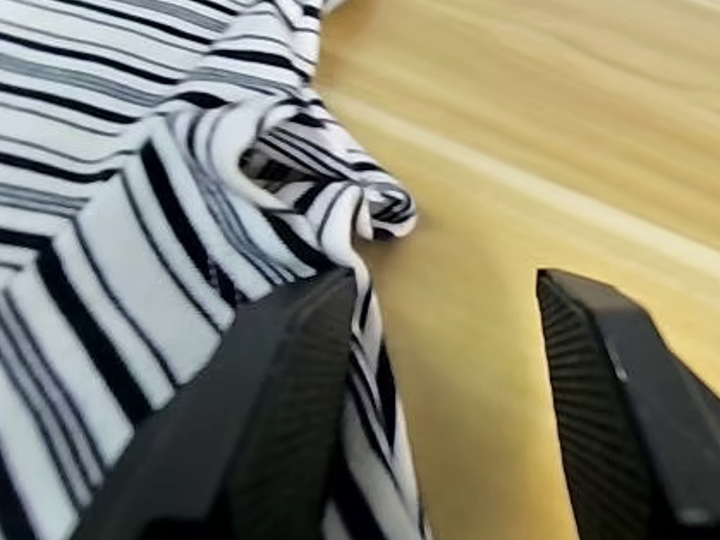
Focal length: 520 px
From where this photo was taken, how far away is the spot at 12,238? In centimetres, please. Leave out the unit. 12.6
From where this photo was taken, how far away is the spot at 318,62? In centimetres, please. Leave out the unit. 16.2
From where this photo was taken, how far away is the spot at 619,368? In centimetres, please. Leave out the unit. 6.2
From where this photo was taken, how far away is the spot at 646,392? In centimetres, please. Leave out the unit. 6.0
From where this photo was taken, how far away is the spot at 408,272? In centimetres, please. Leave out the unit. 12.2
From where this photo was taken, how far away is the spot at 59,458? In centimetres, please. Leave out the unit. 10.9
